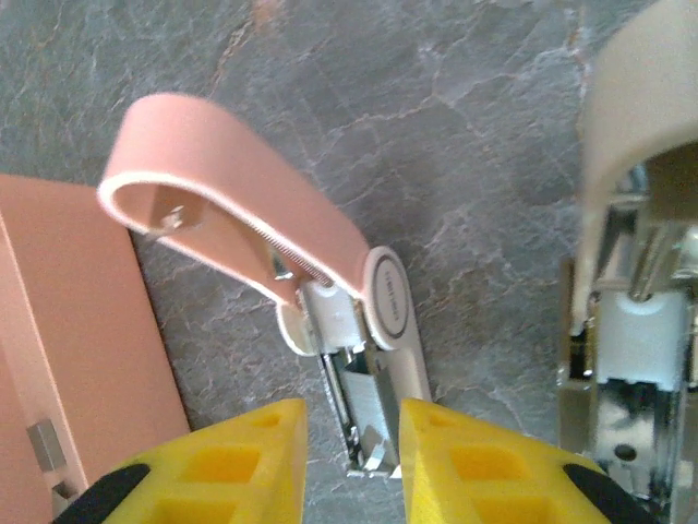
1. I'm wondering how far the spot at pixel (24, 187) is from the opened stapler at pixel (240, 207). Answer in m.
approximately 0.109 m
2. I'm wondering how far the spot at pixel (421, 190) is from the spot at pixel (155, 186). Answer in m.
approximately 0.068 m
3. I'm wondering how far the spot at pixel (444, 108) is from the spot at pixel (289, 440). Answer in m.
approximately 0.085 m
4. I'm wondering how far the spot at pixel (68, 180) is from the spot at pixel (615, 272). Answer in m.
approximately 0.198 m
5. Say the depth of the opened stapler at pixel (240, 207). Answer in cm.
approximately 6.6 cm
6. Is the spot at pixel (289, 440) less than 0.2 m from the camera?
yes
